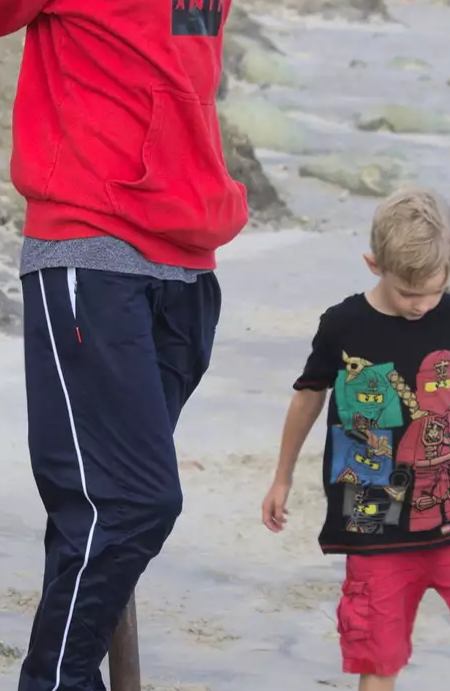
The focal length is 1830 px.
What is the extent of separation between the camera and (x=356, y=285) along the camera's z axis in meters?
9.03

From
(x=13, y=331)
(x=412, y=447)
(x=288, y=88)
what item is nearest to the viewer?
(x=412, y=447)

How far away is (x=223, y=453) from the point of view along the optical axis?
21.4 feet

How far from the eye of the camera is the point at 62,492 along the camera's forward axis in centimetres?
289

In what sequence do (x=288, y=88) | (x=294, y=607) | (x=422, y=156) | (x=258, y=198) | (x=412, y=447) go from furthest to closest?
(x=288, y=88), (x=422, y=156), (x=258, y=198), (x=294, y=607), (x=412, y=447)

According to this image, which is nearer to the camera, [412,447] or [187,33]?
[187,33]

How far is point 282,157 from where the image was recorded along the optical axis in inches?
493

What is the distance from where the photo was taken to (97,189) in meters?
2.85

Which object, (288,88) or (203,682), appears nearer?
(203,682)

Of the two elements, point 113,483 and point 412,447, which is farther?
point 412,447

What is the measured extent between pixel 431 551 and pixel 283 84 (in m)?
12.5

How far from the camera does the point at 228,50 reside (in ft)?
53.5

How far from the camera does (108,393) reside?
113 inches

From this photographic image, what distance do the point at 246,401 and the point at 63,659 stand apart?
4.24 meters

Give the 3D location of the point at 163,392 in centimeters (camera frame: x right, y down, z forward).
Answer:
(-10, 8, 299)

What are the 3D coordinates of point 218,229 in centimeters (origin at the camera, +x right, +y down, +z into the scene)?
(-1, -19, 296)

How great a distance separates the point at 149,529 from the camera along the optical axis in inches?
113

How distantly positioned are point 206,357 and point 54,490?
0.42 meters

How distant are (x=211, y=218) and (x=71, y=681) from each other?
776 millimetres

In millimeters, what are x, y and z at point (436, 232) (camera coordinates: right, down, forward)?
(419, -223, 3656)

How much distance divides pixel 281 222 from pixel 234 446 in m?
4.02

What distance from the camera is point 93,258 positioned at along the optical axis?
113 inches

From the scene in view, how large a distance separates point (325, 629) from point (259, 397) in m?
2.35
